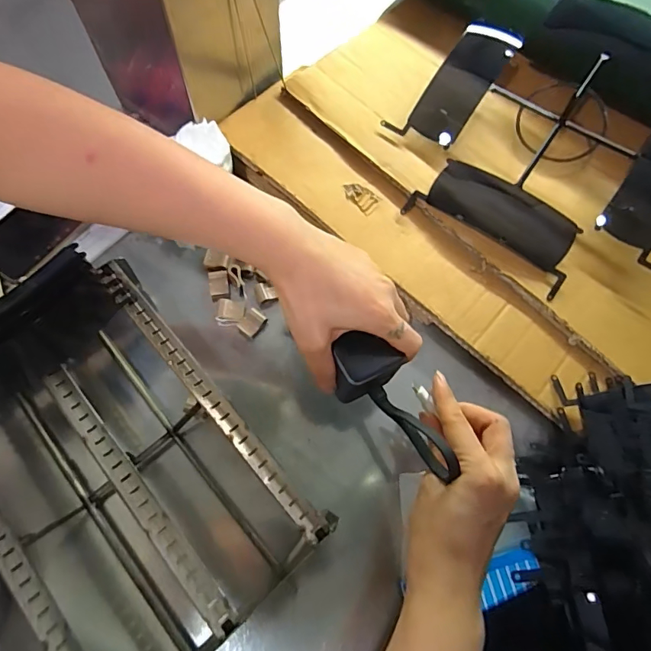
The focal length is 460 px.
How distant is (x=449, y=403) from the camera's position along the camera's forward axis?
1.151 feet

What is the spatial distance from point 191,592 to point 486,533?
205 millimetres

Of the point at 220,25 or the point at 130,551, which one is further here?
the point at 220,25

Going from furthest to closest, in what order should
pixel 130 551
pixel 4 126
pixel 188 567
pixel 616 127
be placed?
pixel 616 127 → pixel 130 551 → pixel 188 567 → pixel 4 126

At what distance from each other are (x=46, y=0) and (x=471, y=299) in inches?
31.87

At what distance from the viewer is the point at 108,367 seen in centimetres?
50.3

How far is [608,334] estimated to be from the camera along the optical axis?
0.456 meters

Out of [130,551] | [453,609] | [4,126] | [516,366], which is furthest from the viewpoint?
[516,366]

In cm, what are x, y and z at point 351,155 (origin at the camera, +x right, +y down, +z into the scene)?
(3.0, -19.4, 51.5)

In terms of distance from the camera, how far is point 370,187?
503 millimetres

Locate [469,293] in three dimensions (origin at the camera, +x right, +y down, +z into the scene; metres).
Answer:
(0.146, -0.033, 0.465)

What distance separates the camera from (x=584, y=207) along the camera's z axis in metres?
0.499

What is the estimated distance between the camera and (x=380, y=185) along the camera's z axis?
0.502 meters

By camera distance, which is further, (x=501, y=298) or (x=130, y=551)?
(x=501, y=298)

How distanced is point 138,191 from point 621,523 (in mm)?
427

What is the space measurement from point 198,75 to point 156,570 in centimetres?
52.2

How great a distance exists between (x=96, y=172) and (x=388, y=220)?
0.303 m

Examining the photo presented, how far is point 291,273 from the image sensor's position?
0.318 meters

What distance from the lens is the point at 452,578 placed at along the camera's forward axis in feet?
0.969

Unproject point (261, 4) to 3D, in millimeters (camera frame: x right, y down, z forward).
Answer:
(-69, -347, 482)

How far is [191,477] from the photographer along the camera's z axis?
466mm

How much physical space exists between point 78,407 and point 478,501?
1.018 feet

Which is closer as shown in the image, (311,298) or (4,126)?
(4,126)
